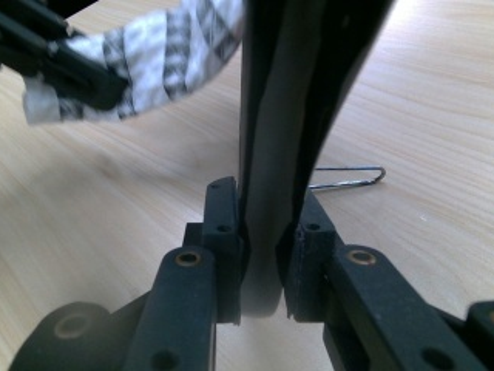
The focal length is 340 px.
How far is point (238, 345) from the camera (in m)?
0.157
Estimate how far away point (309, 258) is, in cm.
7.5
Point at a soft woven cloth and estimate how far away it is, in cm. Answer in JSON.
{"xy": [172, 50], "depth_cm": 18.3}
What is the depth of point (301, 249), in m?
0.075
